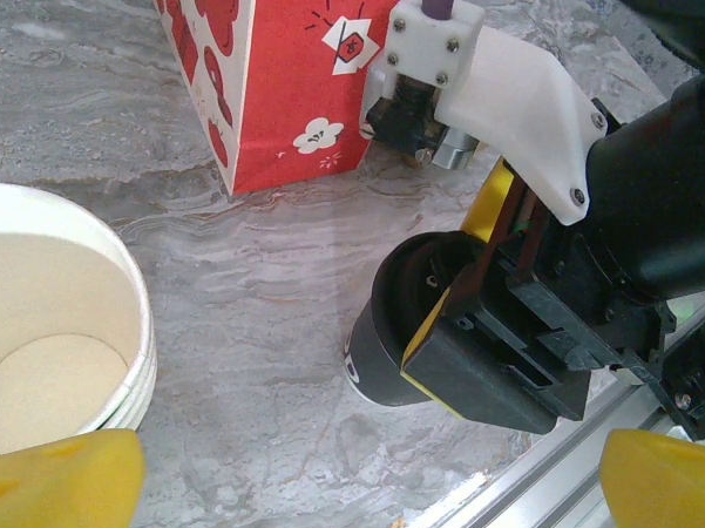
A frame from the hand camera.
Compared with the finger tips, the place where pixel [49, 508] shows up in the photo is lower.
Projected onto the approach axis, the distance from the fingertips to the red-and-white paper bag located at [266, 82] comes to 8.2 in.
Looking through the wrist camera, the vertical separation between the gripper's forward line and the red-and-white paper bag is 2.4 in up.
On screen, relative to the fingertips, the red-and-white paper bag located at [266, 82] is higher.
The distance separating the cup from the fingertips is 7.6 in.
